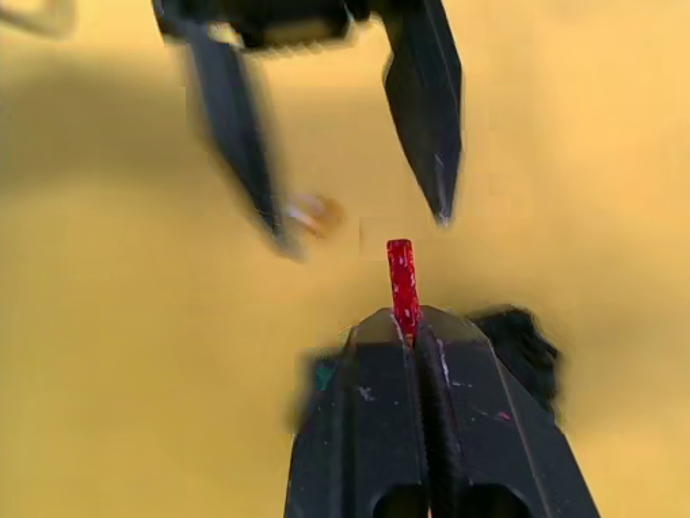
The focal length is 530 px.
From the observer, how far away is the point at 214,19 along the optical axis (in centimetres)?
14.6

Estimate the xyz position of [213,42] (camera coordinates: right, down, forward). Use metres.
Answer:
(-0.033, -0.054, 0.133)

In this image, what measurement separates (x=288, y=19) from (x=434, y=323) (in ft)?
0.356

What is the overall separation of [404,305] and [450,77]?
7.6 cm

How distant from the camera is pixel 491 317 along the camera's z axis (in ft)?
0.707

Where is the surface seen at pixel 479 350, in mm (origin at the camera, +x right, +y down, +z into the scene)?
(19, 13, 74)

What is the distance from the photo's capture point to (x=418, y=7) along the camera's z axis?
0.480 feet

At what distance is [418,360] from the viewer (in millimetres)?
77

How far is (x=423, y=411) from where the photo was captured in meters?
0.071

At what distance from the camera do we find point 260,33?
15.4cm

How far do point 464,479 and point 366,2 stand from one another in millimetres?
144

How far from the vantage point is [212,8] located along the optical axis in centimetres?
14.3

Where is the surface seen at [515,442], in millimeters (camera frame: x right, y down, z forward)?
(21, 22, 61)

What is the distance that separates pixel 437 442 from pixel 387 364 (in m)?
0.013

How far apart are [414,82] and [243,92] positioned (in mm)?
47

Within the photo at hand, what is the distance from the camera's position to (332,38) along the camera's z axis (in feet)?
0.529

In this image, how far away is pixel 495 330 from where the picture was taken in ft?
0.693
